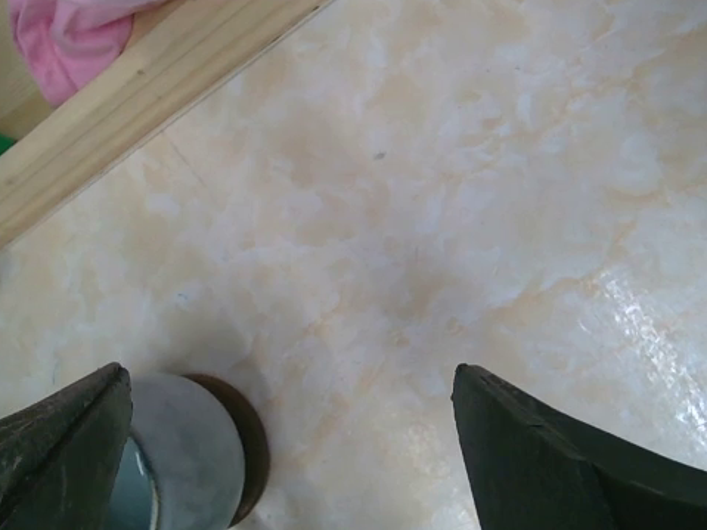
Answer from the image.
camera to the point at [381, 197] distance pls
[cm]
30.9 cm.
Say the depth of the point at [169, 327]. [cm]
33.6 cm.
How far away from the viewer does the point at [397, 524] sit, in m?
0.290 m.
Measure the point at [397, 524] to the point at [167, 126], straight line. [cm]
26.2 cm.
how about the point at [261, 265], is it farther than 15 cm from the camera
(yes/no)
Yes.
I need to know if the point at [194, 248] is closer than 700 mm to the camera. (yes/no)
Yes.
